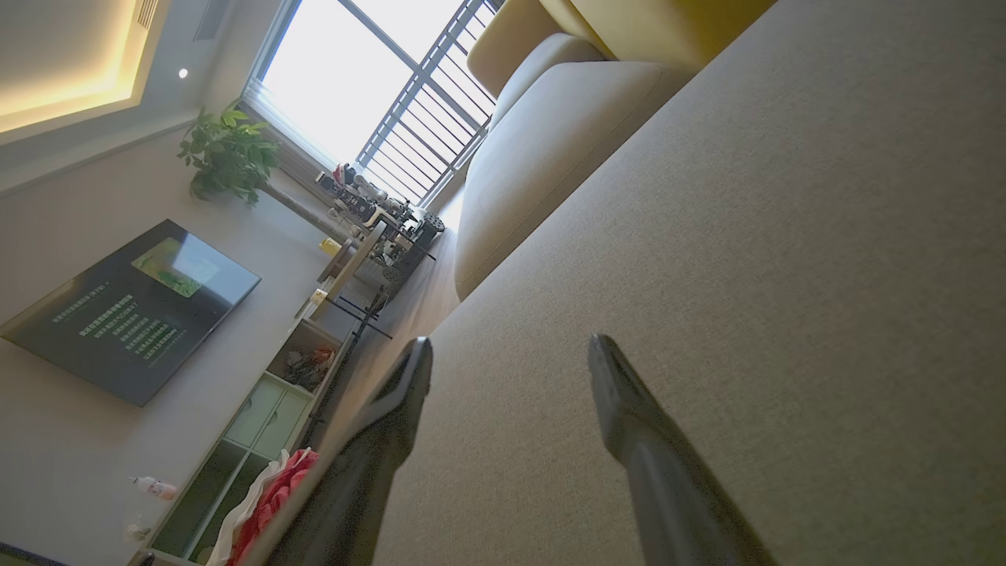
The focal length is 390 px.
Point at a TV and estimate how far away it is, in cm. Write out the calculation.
Pixel: (126, 314)
Endpoints: (88, 269), (187, 359)
Span in pixels = √((187 - 88)² + (359 - 269)²) = 134 px
Actual span ≈ 78.1 cm
Distance = focal length · actual span / span in pixels = 390 · 78.1 / 134 = 227.3 cm
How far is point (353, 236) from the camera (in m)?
3.197
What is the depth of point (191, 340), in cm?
237.4
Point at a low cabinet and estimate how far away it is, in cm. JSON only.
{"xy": [258, 424], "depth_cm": 207.9}
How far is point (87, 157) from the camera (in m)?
2.530
